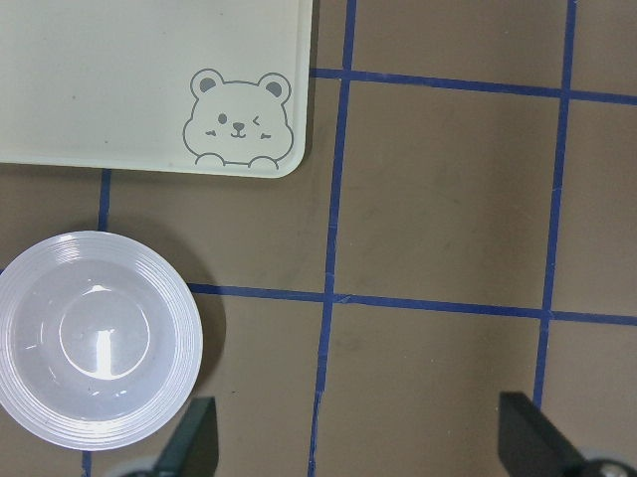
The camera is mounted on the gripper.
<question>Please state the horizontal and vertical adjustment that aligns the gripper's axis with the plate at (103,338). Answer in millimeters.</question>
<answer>You'd move 245 mm to the left and 79 mm down.</answer>
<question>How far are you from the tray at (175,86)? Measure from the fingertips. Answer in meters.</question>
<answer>It's 0.427 m.</answer>
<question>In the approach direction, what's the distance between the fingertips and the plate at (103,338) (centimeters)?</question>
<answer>I'd say 32.6 cm.</answer>
